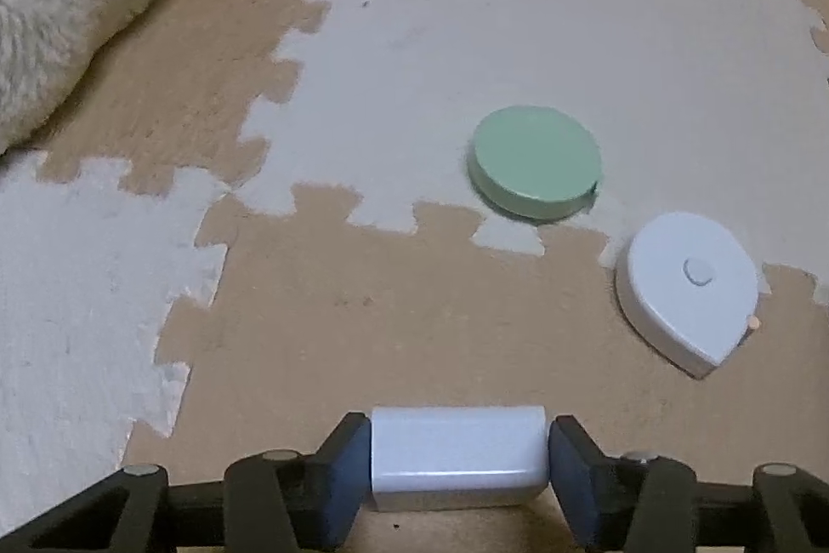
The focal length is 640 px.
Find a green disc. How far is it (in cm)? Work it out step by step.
Pixel: (530, 162)
Opposite edges: (471, 147), (599, 179)
Apparent size = sqrt((599 - 471)^2 + (179 - 147)^2) = 132 px
Physical size ≈ 4.9 cm
Distance from the camera = focal length * physical size / apparent size = 640 * 4.9 / 132 = 23.8 cm
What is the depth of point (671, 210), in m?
0.25
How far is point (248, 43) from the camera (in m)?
0.27
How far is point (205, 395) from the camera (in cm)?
19.5
